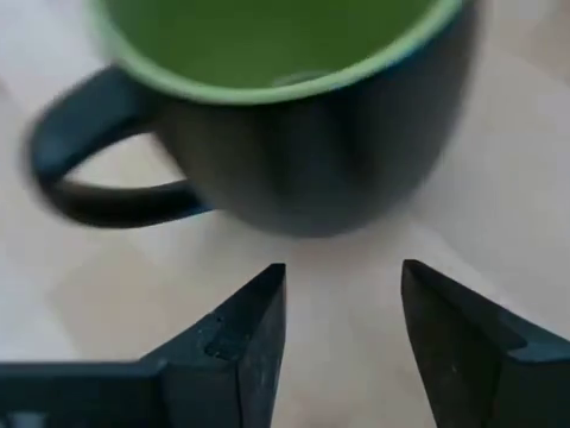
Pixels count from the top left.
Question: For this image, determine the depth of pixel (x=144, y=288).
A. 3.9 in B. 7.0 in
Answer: B

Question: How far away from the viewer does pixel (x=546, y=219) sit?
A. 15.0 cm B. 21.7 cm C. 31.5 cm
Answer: A

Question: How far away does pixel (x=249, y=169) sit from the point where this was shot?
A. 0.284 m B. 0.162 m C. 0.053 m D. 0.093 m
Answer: D

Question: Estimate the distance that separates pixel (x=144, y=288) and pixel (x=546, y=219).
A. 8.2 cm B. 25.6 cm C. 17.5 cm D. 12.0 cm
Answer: C

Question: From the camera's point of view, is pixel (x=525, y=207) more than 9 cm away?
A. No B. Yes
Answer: B

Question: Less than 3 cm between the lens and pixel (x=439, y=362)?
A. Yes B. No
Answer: B

